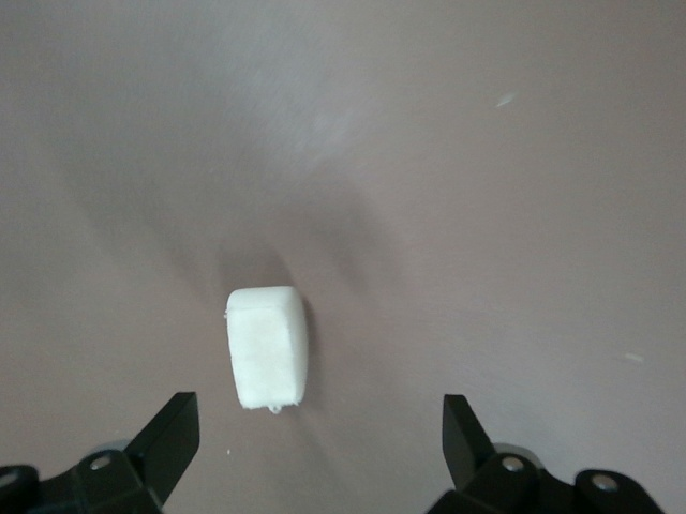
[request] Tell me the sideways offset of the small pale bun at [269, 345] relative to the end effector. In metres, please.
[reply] 0.026 metres left
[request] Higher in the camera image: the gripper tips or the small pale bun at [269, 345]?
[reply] the small pale bun at [269, 345]
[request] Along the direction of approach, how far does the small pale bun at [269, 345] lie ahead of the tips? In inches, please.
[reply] 1.3 inches
